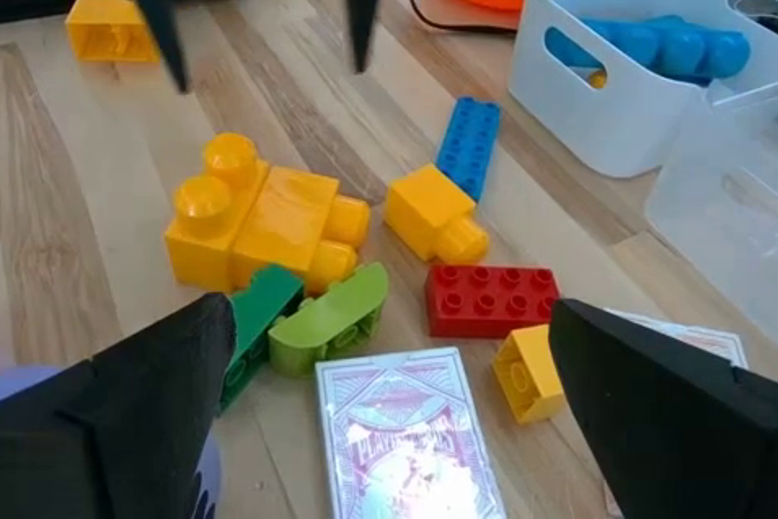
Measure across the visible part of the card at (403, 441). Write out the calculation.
Physical size ≈ 6.5 cm
Endpoints: (325, 451), (482, 431)
Size in the image = √((482 − 325)² + (451 − 431)²) = 158 px
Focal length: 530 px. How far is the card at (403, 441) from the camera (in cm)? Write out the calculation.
Depth = focal length × physical size / size in the image = 530 × 6.5 / 158 = 21.8 cm
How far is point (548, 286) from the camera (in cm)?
26.7
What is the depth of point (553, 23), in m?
0.339
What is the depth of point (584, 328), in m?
0.093
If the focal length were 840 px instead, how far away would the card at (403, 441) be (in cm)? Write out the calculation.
Depth = focal length × physical size / size in the image = 840 × 6.5 / 158 = 34.6 cm
